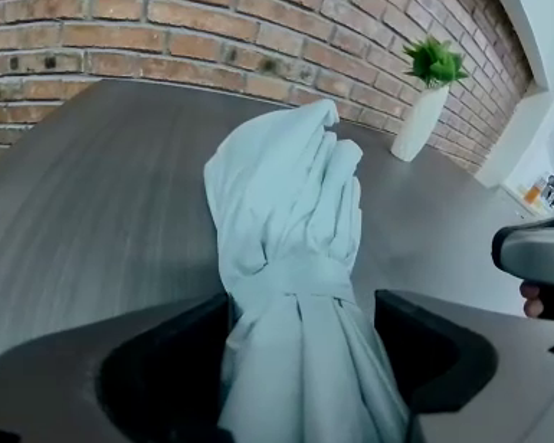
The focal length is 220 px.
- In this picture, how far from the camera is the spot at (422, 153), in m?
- That's 0.626 metres.
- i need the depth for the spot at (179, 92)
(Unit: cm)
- Close to 39.6 centimetres.
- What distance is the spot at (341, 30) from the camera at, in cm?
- 40.4 centimetres from the camera.
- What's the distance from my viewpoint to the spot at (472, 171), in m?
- 1.070 metres.
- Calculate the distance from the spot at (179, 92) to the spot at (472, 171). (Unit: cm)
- ~164.1 centimetres
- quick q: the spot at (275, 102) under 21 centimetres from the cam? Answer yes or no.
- no
